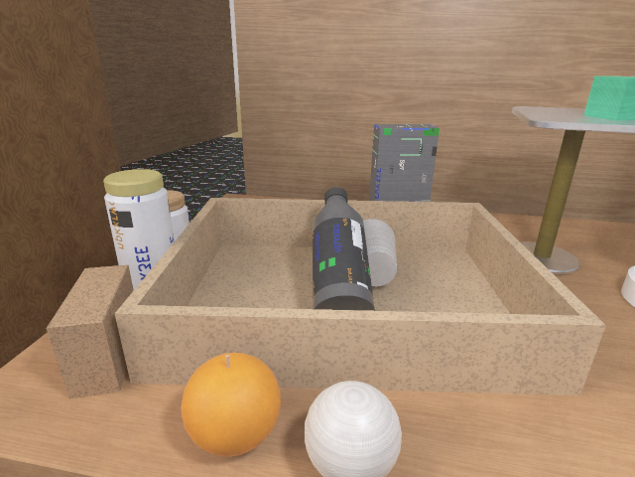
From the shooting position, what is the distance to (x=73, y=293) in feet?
1.180

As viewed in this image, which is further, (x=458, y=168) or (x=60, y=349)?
(x=458, y=168)

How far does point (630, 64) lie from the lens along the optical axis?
761 millimetres

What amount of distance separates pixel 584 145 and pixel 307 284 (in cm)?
69.0

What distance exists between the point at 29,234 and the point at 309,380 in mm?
601

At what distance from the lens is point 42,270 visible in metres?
0.721

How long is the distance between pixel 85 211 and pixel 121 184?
1.608ft

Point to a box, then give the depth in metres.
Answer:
[403,162], 0.584 metres

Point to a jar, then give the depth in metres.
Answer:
[138, 219], 0.418 metres

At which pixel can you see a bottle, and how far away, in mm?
(340, 256), 421 mm

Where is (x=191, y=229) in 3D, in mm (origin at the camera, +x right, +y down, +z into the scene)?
(-154, -12, 496)

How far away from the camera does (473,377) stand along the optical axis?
351 millimetres

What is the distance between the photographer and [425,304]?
48.0 centimetres

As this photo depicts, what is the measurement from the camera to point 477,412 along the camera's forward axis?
33.8 centimetres

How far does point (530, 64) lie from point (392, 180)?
445 millimetres

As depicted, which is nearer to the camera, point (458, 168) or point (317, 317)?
point (317, 317)

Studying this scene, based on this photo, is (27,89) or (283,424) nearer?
(283,424)

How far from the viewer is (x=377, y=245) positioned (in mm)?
489

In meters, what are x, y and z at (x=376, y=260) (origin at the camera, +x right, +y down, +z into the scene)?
(0.070, 0.027, 0.482)

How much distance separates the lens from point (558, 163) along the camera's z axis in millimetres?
538
